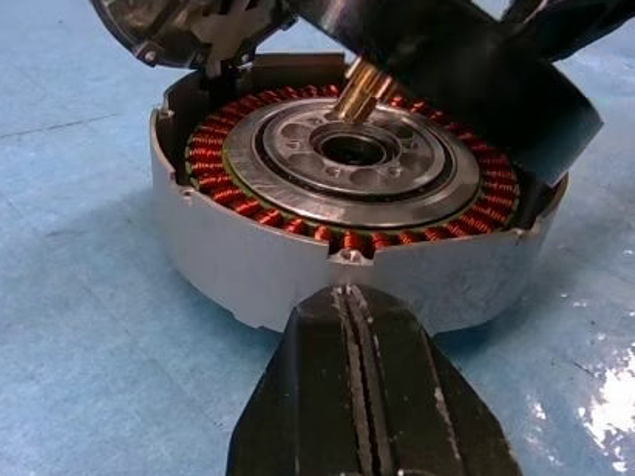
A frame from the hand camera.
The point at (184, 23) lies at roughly 13.3 centimeters from the camera.
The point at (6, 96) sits 20.5 centimeters from the camera.
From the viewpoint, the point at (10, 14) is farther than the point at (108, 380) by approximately 13.2 centimeters.
